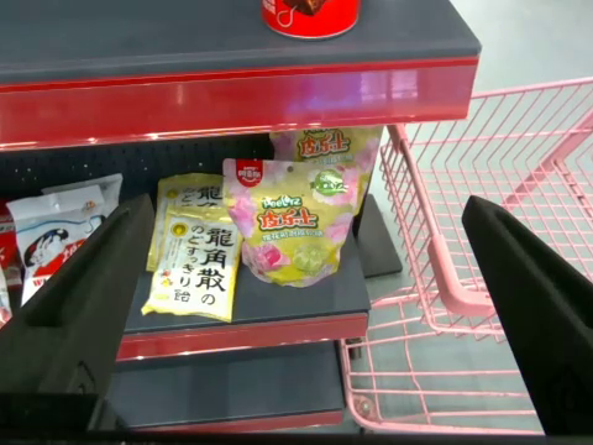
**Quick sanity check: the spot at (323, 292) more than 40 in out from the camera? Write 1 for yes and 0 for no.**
0

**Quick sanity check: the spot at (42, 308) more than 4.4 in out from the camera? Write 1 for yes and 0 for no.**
0

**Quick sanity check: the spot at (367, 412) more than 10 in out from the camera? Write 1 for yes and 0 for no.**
1

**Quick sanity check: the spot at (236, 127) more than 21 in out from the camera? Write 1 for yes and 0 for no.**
0

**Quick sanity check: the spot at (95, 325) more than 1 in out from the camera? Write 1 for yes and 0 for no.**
1

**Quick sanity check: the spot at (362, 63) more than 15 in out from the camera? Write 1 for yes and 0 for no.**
0

